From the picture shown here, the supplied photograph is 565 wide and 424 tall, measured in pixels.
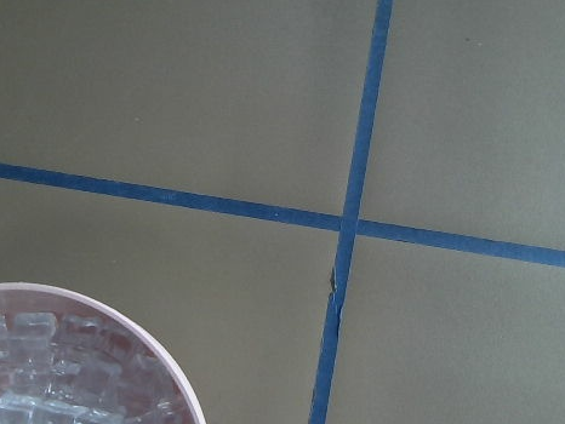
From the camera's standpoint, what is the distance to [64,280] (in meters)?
0.369

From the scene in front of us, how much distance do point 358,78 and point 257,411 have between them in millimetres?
228

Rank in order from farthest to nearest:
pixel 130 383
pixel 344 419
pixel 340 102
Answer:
1. pixel 340 102
2. pixel 344 419
3. pixel 130 383

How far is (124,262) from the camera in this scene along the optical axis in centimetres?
36.9

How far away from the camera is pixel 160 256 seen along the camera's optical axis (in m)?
0.368

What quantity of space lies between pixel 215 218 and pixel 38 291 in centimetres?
12.8

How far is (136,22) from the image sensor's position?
0.391m

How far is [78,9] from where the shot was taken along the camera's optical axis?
1.293 feet

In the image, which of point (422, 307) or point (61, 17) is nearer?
point (422, 307)

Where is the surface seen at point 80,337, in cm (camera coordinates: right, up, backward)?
(-11.6, -7.2, -31.9)

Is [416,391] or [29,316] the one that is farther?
[416,391]

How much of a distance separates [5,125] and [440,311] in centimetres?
31.8

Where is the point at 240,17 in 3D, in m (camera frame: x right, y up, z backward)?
(-0.029, 0.133, -0.388)

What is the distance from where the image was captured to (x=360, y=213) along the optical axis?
0.366 m

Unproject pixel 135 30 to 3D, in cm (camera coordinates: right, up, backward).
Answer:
(-10.2, 12.5, -39.0)

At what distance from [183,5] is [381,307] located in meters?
0.245

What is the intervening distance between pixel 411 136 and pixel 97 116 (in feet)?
0.695

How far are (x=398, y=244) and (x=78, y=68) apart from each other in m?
0.249

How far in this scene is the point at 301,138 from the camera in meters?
0.375

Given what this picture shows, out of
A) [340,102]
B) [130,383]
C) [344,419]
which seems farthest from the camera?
[340,102]

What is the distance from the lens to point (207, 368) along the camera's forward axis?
0.357 m

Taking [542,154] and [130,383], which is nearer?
[130,383]

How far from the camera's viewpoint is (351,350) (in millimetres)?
355
